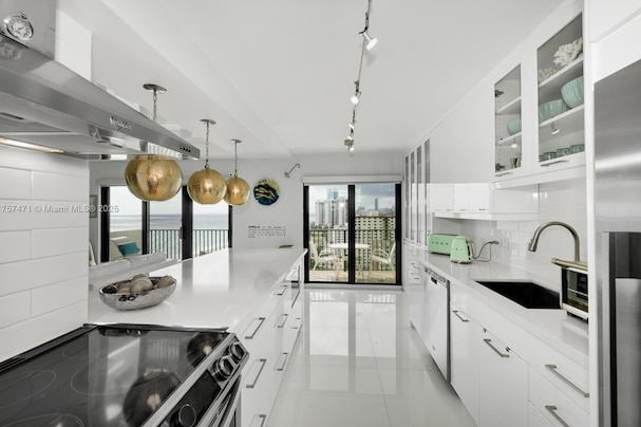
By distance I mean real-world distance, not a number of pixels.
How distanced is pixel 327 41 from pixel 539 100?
1309mm

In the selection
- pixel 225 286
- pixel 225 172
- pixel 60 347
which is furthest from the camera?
pixel 225 172

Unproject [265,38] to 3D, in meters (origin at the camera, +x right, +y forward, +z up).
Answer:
(-0.35, 1.92, 1.10)

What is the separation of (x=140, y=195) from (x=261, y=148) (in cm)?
272

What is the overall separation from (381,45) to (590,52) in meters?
1.24

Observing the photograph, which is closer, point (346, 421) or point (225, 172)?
point (346, 421)

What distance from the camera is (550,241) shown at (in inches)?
85.3

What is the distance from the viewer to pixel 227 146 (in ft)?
13.4

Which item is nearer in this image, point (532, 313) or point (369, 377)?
point (532, 313)

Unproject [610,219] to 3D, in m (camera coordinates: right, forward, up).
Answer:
(0.84, 0.89, -0.02)

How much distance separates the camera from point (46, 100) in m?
0.69

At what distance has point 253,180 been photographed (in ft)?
19.7

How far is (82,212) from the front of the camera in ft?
4.38

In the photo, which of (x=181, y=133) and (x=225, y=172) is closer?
(x=181, y=133)

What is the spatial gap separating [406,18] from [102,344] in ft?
6.90

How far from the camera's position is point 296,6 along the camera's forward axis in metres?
1.62

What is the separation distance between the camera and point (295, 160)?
19.5ft

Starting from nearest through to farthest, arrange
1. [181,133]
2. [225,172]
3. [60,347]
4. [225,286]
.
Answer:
[60,347]
[225,286]
[181,133]
[225,172]

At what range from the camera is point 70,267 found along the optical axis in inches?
50.2

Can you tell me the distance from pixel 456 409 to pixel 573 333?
1301mm

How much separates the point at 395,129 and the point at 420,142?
0.63 metres

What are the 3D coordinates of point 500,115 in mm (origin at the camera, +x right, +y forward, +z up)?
(1300, 2218, 709)

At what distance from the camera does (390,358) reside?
2.93 metres
